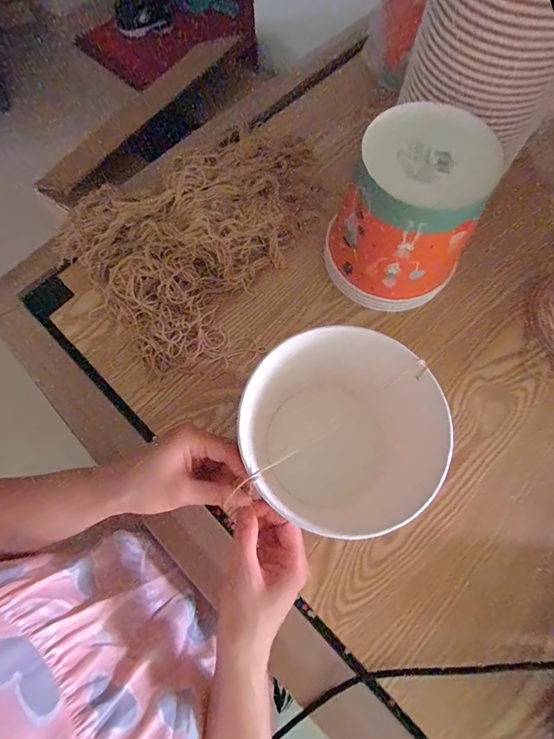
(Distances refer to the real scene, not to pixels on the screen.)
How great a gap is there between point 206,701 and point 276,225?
1.609ft

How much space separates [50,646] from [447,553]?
1.153 ft

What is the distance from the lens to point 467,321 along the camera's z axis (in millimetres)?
466

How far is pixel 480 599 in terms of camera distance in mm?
363

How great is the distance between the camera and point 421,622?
35.5 centimetres

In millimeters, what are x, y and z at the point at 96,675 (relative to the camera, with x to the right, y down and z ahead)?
(-126, 215, 260)

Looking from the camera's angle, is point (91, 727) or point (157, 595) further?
point (157, 595)

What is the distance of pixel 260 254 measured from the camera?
0.467 meters

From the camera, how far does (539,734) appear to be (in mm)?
327

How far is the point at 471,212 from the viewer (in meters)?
0.337

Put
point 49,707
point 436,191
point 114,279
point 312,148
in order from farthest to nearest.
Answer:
point 312,148, point 114,279, point 436,191, point 49,707

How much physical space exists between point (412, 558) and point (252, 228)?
413mm

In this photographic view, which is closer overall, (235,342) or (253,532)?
(253,532)

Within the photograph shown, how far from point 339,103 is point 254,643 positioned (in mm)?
706

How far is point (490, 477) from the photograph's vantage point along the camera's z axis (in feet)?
1.330

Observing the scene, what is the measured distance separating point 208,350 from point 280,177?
26.0 centimetres

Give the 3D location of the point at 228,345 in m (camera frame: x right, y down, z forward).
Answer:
(-0.059, -0.029, 0.448)

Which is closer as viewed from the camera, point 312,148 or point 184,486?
point 184,486

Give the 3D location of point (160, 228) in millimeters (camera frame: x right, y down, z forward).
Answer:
(-144, -174, 458)

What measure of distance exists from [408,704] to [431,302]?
41.7 cm

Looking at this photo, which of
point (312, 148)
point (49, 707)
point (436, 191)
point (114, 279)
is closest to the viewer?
point (49, 707)

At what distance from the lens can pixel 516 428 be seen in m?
0.423

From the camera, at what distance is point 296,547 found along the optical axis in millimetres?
296
